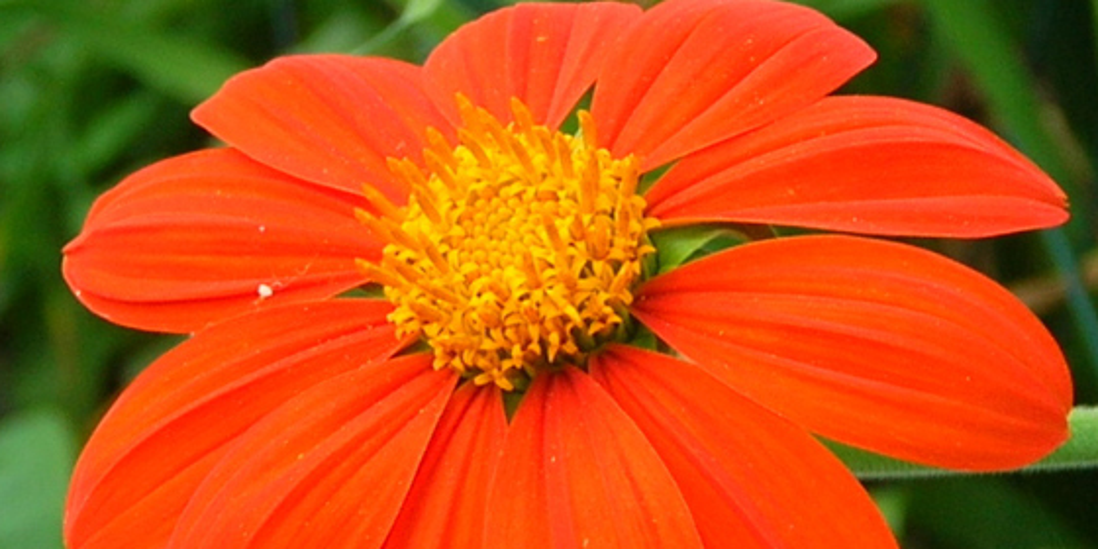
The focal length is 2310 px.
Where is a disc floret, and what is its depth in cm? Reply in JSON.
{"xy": [512, 246], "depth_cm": 15.5}
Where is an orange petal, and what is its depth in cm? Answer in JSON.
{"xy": [871, 346], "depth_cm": 13.9}
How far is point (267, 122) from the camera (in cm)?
17.0
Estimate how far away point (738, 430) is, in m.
0.140
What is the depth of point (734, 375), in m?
0.141
